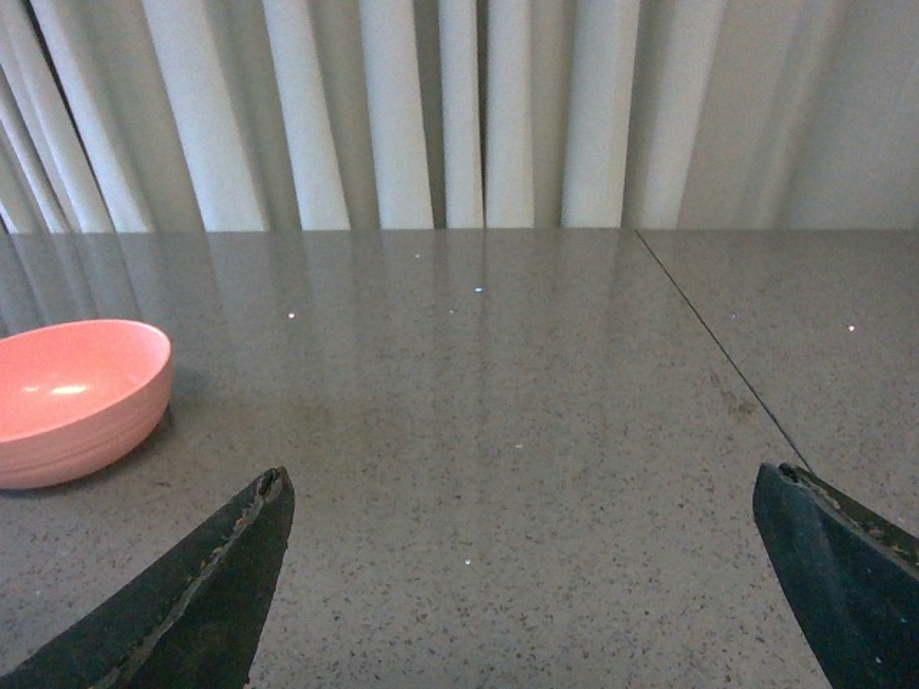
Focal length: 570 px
Determine whether the bowl at (84, 383) is positioned to the right of the gripper in the frame.

No.

Measured only along the gripper's pointing direction, how far away from the fingertips is the bowl at (84, 383)?

0.249 metres.

